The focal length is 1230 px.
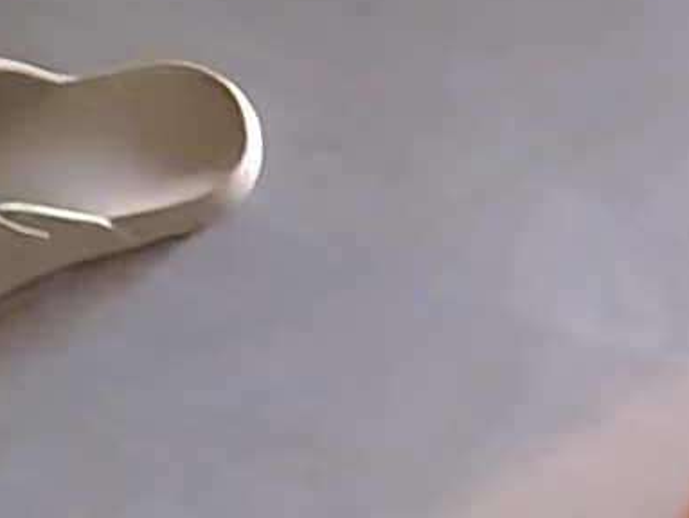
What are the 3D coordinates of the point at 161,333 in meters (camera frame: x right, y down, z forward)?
(-0.084, 0.034, 0.559)

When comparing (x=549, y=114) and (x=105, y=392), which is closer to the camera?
(x=105, y=392)

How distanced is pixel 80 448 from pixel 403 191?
0.20 meters

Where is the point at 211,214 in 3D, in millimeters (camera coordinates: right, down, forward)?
(-61, -20, 562)

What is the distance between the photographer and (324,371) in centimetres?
55.9

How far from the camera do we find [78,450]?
0.54 meters

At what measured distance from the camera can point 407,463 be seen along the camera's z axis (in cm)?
54.2

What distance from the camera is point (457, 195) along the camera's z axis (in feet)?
2.04

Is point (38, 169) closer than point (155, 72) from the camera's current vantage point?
Yes

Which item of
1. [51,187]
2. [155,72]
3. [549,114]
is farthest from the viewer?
[549,114]

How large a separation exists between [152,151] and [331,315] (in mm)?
111

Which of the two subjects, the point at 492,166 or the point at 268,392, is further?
the point at 492,166

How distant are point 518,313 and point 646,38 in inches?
6.54

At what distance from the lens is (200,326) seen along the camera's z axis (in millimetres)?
563

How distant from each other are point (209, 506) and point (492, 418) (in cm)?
13.1

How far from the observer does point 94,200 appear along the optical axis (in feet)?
1.74

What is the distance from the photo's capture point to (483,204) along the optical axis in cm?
61.9

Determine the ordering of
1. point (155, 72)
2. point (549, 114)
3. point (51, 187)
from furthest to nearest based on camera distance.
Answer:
1. point (549, 114)
2. point (155, 72)
3. point (51, 187)

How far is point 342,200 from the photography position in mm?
603

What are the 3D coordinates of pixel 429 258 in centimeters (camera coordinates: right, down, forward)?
(4.0, 0.0, 59.5)

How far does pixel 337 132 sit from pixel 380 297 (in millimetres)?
92

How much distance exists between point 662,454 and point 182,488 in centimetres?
20.9

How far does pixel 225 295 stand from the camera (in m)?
0.57
